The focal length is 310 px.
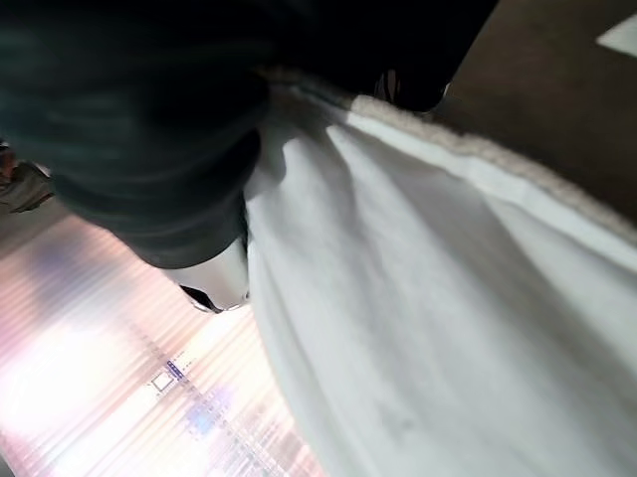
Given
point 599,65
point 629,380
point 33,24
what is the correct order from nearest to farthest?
point 33,24 → point 629,380 → point 599,65

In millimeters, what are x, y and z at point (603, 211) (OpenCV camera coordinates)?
(62, -9, 65)

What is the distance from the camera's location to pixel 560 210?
68 mm

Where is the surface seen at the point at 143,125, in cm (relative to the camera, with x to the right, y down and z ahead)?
(-3.0, -2.4, 6.0)

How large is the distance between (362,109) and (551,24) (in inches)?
6.88

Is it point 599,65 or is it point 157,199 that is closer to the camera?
point 157,199

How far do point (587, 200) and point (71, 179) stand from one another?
0.112 meters

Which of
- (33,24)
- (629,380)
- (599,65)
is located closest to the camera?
(33,24)

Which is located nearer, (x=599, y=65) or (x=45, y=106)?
(x=45, y=106)

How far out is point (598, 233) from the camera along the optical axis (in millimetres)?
65

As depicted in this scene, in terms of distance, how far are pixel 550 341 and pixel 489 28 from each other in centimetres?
19.6

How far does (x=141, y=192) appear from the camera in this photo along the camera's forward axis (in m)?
0.073

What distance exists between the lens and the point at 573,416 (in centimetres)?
6.0

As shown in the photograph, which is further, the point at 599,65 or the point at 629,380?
the point at 599,65

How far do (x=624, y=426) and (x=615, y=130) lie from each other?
0.493ft

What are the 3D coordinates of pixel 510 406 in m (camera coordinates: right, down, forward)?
(0.042, 0.031, 0.065)

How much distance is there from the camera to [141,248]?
86 millimetres

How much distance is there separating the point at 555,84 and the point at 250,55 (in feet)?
0.605

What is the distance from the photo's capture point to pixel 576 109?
0.534 feet

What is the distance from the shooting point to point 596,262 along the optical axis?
0.066m

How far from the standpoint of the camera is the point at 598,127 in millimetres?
157

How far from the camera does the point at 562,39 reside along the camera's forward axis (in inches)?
6.53
